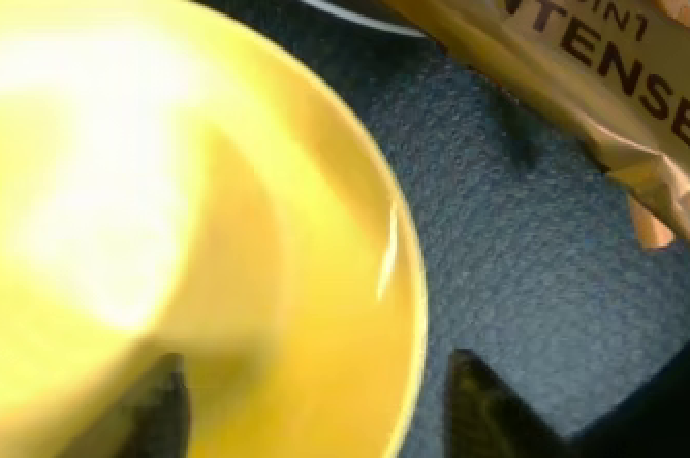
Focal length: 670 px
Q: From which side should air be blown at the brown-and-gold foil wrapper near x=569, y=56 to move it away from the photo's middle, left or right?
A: left
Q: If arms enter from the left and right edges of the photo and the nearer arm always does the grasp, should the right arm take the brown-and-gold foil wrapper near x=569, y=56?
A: yes
